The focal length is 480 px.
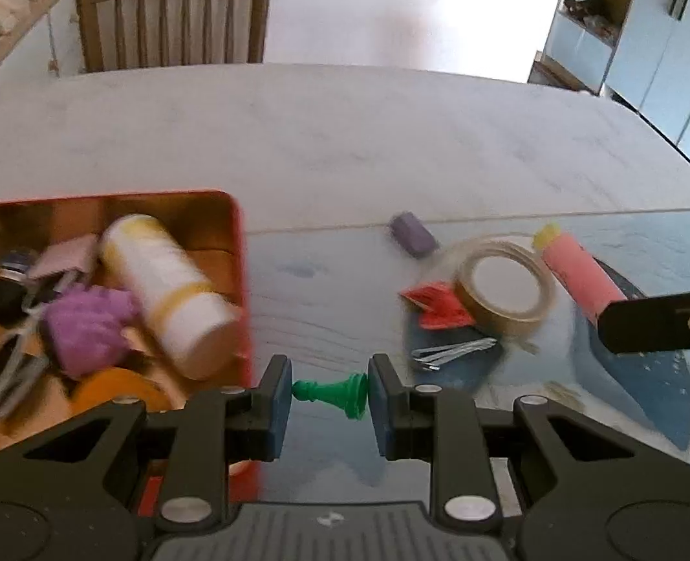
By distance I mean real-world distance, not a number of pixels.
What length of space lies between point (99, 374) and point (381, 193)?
0.922ft

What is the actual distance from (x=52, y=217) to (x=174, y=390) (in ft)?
0.466

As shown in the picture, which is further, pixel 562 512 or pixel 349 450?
pixel 349 450

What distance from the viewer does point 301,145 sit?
17.46 inches

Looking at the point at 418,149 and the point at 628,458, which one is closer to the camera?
the point at 628,458

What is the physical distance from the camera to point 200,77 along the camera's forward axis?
1.688ft

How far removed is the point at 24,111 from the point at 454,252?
19.08 inches

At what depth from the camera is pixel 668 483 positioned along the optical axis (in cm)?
5.8

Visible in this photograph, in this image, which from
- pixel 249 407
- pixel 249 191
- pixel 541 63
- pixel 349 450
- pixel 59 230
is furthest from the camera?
pixel 541 63

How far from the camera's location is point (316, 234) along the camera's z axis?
36.6 centimetres

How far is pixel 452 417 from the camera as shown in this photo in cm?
9.2

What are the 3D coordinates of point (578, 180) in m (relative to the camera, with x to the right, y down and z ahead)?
(0.256, -0.105, 0.477)

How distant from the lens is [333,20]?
111.7cm

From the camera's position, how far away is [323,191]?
0.402 m

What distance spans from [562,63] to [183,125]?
9.682ft

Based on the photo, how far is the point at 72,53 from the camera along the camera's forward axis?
827mm

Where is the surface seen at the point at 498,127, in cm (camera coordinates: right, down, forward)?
(18.1, -17.6, 52.6)

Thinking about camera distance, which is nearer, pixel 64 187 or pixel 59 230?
pixel 59 230

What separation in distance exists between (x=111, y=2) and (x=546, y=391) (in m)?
1.114

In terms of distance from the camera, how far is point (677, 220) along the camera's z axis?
46.1 cm

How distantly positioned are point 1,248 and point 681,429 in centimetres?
50.3

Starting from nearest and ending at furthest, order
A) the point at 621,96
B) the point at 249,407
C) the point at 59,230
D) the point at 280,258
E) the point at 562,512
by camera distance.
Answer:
the point at 562,512
the point at 249,407
the point at 59,230
the point at 280,258
the point at 621,96

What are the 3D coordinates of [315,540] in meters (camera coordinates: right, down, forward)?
(-0.003, 0.033, 0.055)
